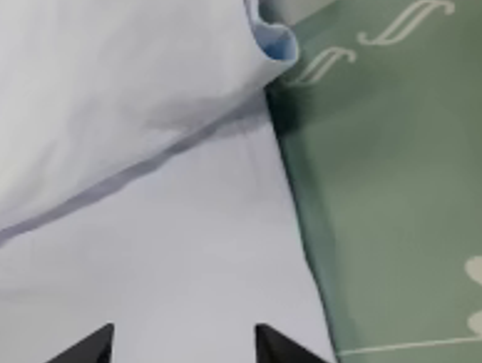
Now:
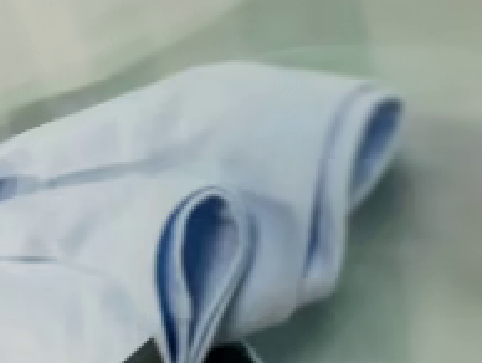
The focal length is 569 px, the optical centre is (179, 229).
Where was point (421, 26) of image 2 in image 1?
out of view
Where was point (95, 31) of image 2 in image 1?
out of view
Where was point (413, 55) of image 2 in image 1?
out of view
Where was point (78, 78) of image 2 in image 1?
out of view
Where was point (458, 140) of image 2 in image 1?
out of view
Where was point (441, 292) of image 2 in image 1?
out of view
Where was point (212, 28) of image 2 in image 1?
out of view
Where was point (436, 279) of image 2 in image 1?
out of view
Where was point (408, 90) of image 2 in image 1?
out of view
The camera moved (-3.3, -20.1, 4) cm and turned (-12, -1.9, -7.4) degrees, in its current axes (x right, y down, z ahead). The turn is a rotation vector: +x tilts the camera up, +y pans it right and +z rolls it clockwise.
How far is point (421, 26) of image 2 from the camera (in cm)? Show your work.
Match in image 1: out of view, so can't triangulate
Depth ≈ 13.7 cm
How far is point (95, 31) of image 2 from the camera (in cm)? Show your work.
Match in image 1: out of view, so can't triangulate
Depth ≈ 22.1 cm
